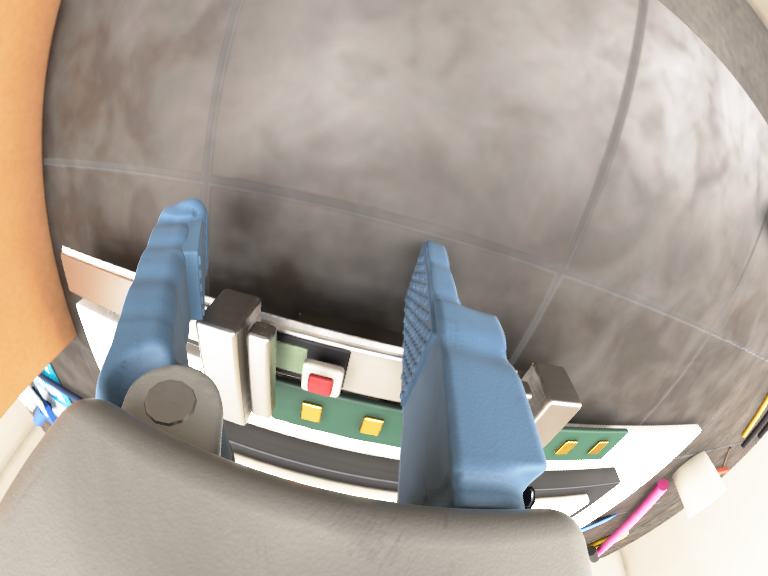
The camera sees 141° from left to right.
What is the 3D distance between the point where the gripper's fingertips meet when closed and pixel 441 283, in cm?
4.3

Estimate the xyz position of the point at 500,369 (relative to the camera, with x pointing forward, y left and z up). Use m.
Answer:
(0.068, -0.027, -0.019)

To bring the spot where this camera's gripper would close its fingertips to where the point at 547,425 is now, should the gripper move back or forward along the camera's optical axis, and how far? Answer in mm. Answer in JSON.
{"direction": "back", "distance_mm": 30}

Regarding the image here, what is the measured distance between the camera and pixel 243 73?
0.10m

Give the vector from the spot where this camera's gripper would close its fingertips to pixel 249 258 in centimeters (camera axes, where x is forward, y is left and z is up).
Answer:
(0.3, 8.1, 0.7)

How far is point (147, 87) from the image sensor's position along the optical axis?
10.3 cm

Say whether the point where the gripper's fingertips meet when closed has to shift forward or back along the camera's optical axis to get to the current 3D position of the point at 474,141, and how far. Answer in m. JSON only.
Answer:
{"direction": "back", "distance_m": 0.029}

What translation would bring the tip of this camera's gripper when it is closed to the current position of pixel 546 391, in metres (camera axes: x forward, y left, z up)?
(-0.032, -0.054, -0.051)

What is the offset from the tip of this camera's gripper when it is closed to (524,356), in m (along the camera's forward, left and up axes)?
(0.021, -0.068, -0.048)

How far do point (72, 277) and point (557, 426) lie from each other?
0.28 m

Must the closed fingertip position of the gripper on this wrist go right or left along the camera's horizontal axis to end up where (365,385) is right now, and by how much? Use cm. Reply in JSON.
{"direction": "left", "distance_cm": 2.2}

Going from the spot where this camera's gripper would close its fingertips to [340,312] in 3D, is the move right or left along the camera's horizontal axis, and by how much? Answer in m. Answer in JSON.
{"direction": "left", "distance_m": 0.035}

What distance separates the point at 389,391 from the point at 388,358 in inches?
0.85

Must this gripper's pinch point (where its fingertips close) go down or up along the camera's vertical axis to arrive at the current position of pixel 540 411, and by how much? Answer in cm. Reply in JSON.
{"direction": "down", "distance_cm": 5.9}

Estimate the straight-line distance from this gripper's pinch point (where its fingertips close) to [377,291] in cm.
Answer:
2.0

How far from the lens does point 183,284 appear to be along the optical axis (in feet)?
0.27

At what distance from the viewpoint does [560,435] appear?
0.555ft

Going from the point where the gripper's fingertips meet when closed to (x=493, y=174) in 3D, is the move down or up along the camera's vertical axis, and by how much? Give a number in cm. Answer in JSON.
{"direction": "up", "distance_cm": 4.0}

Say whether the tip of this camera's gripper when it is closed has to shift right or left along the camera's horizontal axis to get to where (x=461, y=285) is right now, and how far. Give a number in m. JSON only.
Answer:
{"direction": "right", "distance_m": 0.024}
